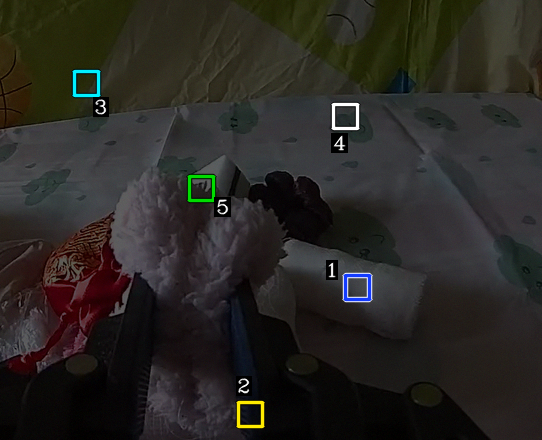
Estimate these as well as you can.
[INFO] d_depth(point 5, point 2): 5.4 cm
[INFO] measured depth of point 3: 44.1 cm
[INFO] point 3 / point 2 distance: 47.2 cm
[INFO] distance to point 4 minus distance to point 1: 23.3 cm
